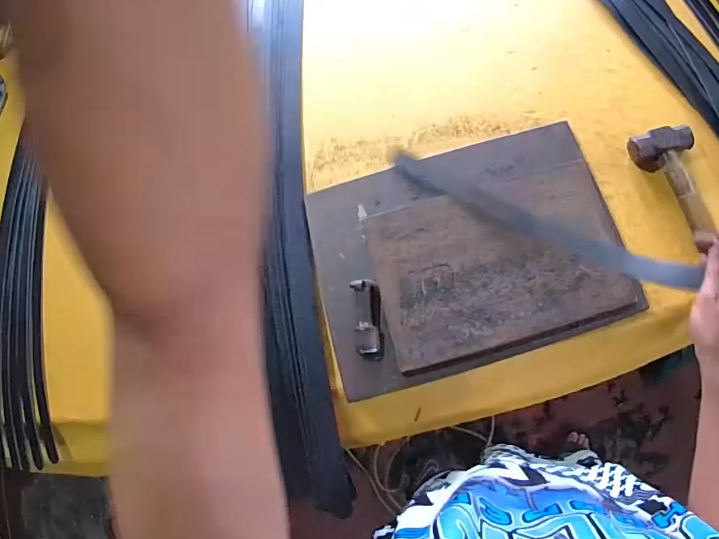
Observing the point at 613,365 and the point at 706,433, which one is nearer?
the point at 706,433

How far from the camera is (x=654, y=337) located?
558 mm

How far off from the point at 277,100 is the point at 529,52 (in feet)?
1.402

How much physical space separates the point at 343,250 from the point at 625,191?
401 mm

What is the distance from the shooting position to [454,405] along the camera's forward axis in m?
0.612

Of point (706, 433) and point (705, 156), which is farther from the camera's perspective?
point (705, 156)

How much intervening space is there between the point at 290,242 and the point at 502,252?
0.952ft

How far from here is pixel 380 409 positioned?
623 mm

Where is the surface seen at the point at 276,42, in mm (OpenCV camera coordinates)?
(-167, -410, 850)

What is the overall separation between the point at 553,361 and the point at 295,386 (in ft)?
1.064

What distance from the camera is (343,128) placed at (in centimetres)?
75.8

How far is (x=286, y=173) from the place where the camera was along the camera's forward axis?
0.739 metres

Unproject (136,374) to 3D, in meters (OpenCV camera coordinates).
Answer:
(-0.082, 0.039, 0.165)

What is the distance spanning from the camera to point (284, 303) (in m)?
0.667

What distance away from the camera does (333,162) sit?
73.9cm

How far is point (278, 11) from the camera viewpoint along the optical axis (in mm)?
882

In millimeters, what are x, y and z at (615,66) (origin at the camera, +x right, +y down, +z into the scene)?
(414, -333, 693)

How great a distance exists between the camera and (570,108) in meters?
0.689

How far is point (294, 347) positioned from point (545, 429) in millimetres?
971

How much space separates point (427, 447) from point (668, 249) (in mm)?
921
